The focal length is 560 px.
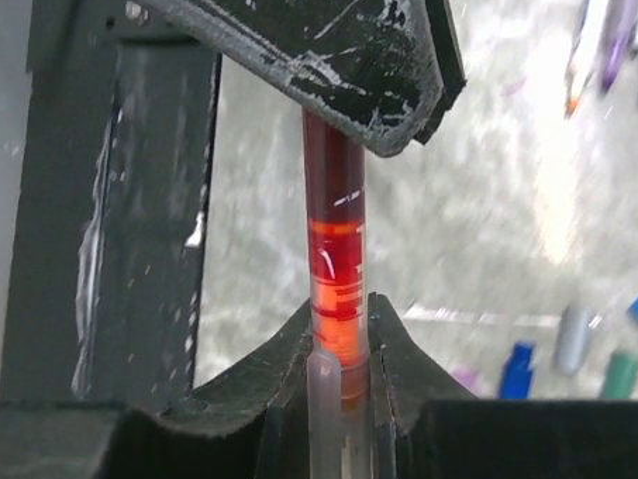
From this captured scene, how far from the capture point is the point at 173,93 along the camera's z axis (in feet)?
1.087

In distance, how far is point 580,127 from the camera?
272mm

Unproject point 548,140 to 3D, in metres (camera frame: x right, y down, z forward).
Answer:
(0.118, -0.051, 0.275)

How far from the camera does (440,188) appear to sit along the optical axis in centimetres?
28.7

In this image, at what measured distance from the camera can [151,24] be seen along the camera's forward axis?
334 mm

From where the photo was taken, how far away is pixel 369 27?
0.236ft

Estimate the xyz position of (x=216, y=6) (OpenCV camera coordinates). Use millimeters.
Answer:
(-13, -31, 74)

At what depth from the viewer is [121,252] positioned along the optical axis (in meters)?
0.328

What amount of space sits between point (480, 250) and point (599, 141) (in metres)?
0.081

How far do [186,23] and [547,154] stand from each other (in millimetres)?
242

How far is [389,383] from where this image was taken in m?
0.085

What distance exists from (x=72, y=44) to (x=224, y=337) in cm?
20.3

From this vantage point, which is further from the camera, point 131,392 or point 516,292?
point 131,392

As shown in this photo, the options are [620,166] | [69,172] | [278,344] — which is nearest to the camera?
[278,344]

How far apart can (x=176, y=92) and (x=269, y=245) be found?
0.108 meters

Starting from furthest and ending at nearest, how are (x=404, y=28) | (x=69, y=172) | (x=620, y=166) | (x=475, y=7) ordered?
(x=69, y=172) > (x=475, y=7) > (x=620, y=166) > (x=404, y=28)

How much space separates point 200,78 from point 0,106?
0.131m

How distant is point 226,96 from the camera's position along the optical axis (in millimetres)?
325

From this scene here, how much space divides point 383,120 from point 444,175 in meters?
0.219

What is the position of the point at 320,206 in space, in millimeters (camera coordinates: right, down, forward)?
(0, -5, 92)

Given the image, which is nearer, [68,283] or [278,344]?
[278,344]

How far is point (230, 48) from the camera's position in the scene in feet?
0.247

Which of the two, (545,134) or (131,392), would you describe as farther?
(131,392)
